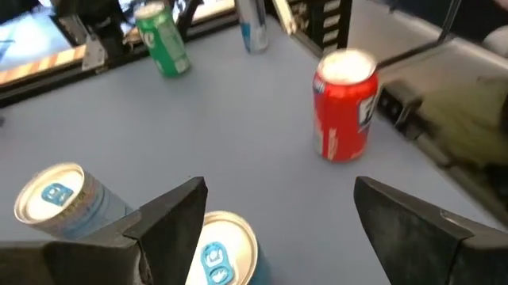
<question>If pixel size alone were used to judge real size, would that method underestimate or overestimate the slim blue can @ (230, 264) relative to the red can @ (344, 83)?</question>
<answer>Overestimate</answer>
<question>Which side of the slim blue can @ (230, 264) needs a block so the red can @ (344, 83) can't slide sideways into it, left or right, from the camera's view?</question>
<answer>Right</answer>
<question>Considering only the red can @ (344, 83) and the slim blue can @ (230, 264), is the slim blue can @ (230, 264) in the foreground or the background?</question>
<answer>The foreground</answer>
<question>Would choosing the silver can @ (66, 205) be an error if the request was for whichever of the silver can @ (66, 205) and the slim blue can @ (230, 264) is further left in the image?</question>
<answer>No</answer>
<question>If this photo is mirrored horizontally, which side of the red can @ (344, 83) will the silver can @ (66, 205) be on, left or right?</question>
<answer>Right</answer>
